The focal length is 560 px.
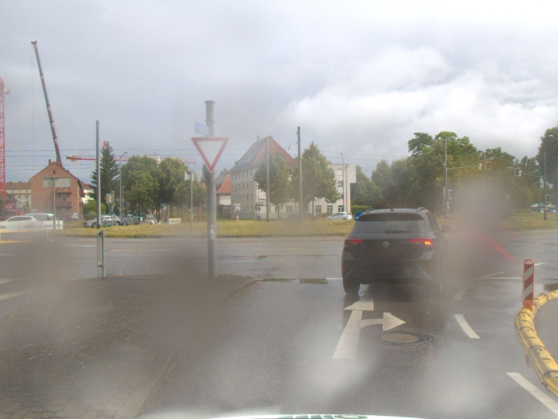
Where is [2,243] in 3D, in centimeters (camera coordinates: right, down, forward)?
(-1498, 176, 3088)

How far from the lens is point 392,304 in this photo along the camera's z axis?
30.7 feet

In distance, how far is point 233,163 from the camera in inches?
478

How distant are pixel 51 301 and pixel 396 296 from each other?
572cm

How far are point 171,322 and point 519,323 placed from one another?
496 centimetres

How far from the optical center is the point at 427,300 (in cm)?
928

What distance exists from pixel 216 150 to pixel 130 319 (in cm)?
535

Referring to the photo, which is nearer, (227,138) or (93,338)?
(93,338)

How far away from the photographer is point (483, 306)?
8.75 m

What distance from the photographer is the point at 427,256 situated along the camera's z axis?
9.37m

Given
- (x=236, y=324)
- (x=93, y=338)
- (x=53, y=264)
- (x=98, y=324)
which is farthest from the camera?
(x=53, y=264)

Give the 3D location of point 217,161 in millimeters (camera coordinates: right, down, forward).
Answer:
(-1316, -980, 12064)

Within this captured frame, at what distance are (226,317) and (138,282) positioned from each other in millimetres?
4209

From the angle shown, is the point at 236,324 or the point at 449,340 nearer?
the point at 236,324

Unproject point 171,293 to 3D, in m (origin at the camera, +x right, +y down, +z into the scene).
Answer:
(-1.87, 1.40, 9.91)

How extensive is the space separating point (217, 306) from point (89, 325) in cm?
199

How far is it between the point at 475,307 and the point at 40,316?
6.44m

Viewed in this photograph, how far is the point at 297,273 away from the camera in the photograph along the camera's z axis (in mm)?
9810

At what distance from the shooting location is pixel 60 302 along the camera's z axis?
30.6 ft

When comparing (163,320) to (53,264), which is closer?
(163,320)

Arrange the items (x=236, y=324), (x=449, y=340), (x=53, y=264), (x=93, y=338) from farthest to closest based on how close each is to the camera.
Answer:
(x=53, y=264) > (x=449, y=340) > (x=236, y=324) > (x=93, y=338)

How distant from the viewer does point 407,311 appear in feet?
30.8

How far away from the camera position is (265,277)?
13.3 meters
